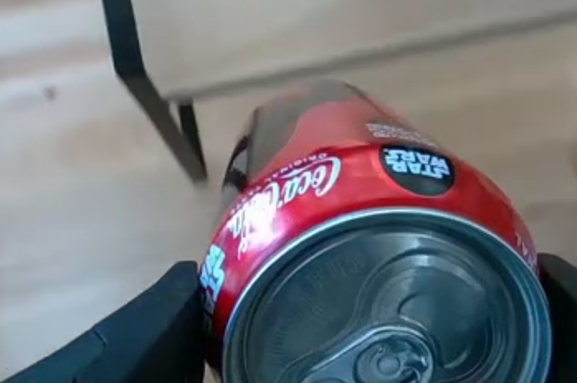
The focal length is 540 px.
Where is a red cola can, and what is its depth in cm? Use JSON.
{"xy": [381, 327], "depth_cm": 8.7}
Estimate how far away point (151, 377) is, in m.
0.071
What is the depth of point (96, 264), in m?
0.364
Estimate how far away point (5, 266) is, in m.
0.362
